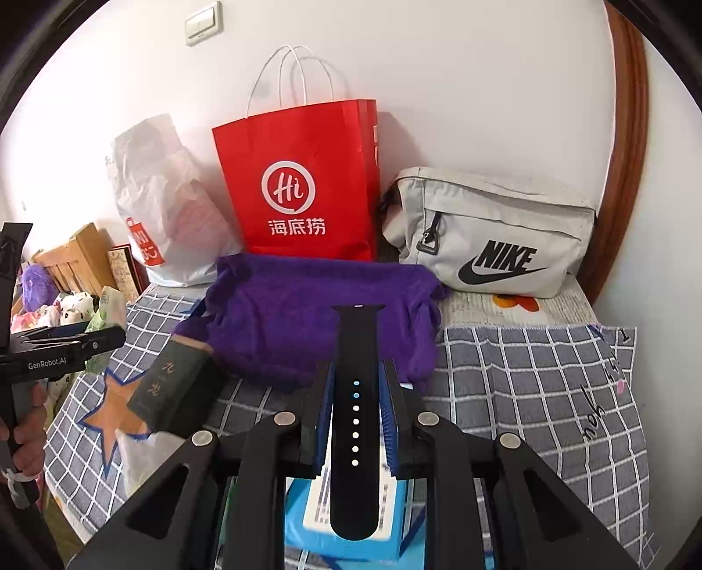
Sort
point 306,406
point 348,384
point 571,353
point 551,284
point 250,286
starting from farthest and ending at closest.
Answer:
point 250,286 → point 551,284 → point 571,353 → point 348,384 → point 306,406

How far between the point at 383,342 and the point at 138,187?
442 millimetres

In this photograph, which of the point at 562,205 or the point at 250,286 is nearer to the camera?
the point at 562,205

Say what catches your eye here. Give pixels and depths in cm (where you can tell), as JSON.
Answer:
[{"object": "blue box", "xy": [396, 532]}, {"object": "black watch strap", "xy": [356, 417], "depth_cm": 9.8}, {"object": "grey pouch", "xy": [496, 233], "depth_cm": 33.0}]

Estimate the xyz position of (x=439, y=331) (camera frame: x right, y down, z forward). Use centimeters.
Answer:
(11.0, 4.4, 34.6)

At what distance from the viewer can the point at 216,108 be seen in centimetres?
37.3

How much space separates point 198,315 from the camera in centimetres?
36.1

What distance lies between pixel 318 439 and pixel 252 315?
34.1 cm

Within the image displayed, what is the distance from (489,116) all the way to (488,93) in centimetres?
4.4

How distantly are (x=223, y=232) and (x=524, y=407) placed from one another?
531 mm

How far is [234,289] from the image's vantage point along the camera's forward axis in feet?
1.406

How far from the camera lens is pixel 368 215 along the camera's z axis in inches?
14.85

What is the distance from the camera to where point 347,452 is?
0.091 meters

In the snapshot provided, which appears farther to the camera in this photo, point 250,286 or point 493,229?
point 250,286

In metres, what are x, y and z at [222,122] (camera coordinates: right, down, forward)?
(-0.258, -0.339, 0.394)

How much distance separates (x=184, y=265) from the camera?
1.336ft

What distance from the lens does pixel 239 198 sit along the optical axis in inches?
15.29

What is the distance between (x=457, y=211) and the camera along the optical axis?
0.336 metres
